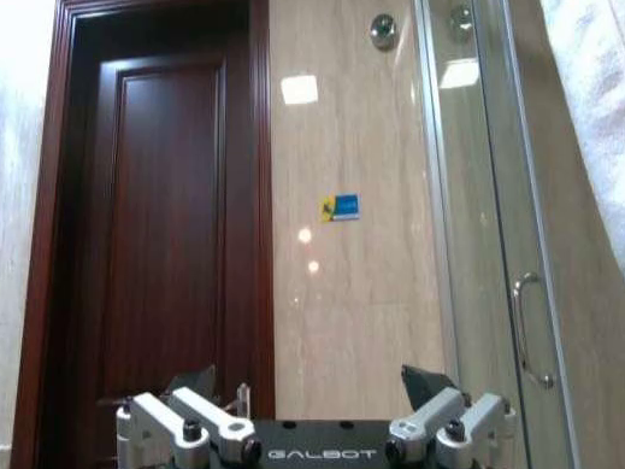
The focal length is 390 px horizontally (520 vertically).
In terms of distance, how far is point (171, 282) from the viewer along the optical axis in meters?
1.321

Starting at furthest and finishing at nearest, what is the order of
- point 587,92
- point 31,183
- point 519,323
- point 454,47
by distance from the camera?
point 31,183, point 454,47, point 519,323, point 587,92

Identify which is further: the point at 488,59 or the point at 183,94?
the point at 183,94

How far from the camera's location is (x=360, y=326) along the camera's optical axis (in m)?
1.168

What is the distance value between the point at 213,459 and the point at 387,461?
5.4 centimetres

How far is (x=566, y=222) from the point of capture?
2.233 feet

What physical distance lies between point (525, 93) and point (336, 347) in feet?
2.257

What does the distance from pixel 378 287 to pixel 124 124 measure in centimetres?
103.4

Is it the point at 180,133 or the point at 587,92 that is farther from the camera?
the point at 180,133

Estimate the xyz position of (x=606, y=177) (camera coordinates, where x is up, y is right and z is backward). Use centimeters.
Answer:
(5.0, 35.2, -49.4)

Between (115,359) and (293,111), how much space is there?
0.867 metres

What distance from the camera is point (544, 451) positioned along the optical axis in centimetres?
69.6

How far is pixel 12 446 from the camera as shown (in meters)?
1.122

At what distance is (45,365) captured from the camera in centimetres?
119.5

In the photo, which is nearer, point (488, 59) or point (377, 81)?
point (488, 59)

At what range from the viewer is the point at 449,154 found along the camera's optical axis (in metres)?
1.220

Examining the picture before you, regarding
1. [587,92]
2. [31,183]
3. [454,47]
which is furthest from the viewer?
[31,183]

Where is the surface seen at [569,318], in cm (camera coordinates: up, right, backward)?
(-10.4, 41.7, -66.3)

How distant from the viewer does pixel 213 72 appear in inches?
57.96

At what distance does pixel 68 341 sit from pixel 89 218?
33.3cm

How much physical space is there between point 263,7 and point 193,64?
0.318 m

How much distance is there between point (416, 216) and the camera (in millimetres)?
1229

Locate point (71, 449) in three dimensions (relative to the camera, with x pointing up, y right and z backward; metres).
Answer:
(-0.527, -0.790, -1.224)
